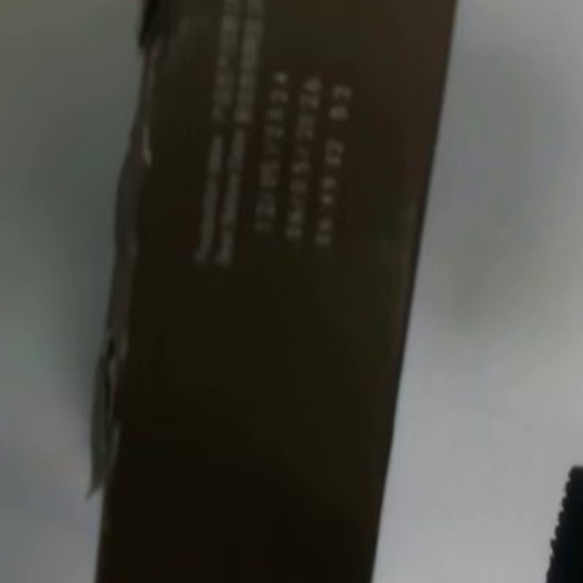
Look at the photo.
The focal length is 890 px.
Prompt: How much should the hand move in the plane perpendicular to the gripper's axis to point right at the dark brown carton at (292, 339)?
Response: Right 0.4 in, then up 1.3 in.

